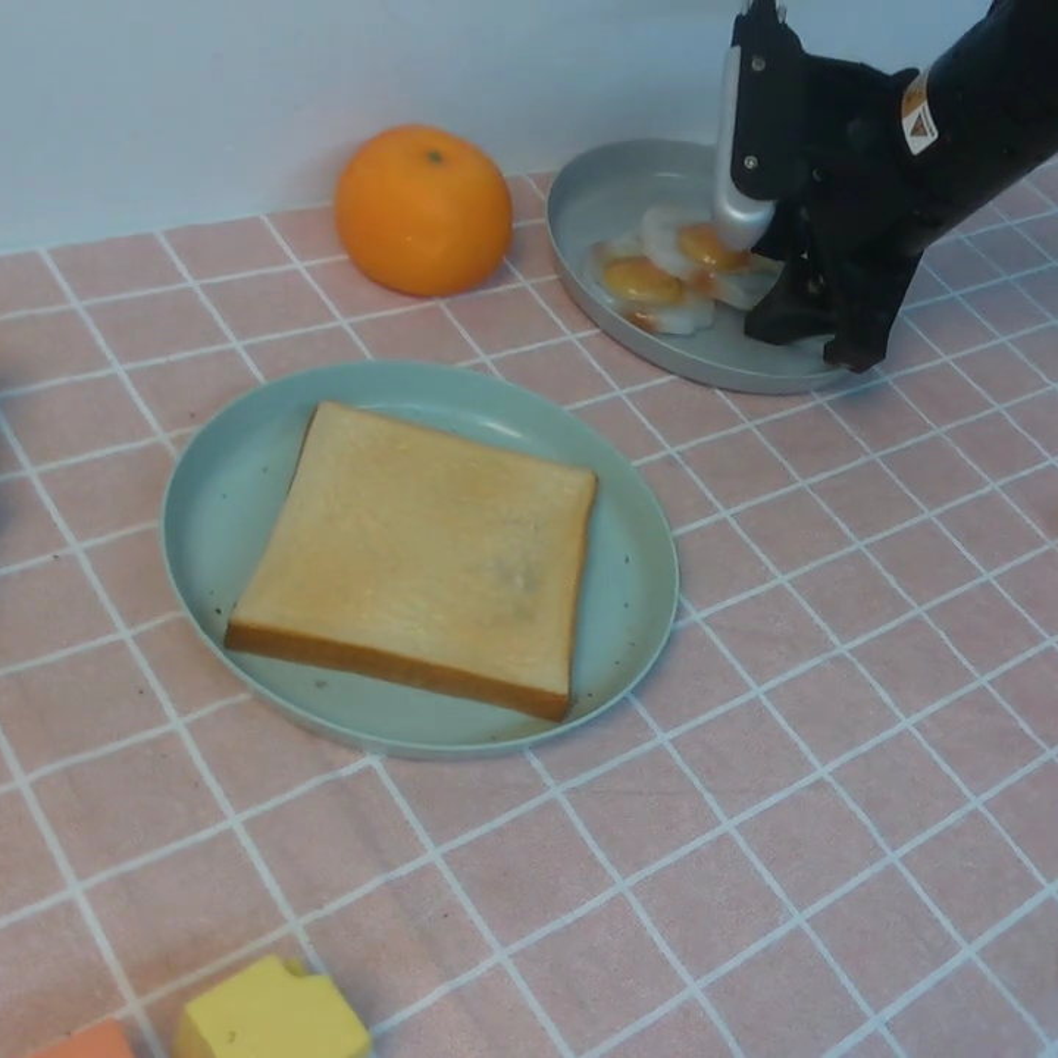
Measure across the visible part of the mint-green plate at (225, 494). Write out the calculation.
True size ≈ 20.2 cm
Opposite edges: (165, 559), (676, 559)
Apparent size = 676 - 165 = 511 px
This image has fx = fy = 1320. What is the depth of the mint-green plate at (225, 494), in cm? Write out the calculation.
Distance = focal length × true size / apparent size = 1320 × 20.2 / 511 = 52.2 cm
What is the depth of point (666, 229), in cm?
64.9
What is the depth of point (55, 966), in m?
0.390
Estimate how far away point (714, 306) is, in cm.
67.3
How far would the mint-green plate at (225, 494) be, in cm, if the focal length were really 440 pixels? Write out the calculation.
Distance = focal length × true size / apparent size = 440 × 20.2 / 511 = 17.4 cm
